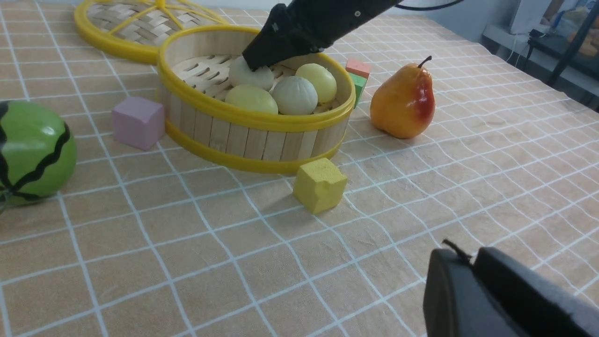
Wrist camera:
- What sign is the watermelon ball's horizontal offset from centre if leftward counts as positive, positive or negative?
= positive
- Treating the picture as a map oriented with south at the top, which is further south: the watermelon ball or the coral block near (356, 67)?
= the coral block
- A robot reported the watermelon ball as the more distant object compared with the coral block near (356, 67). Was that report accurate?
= no
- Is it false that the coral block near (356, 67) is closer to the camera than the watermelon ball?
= yes
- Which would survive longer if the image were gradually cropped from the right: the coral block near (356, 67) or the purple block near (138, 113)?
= the purple block
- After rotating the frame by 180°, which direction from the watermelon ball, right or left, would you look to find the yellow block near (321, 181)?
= left
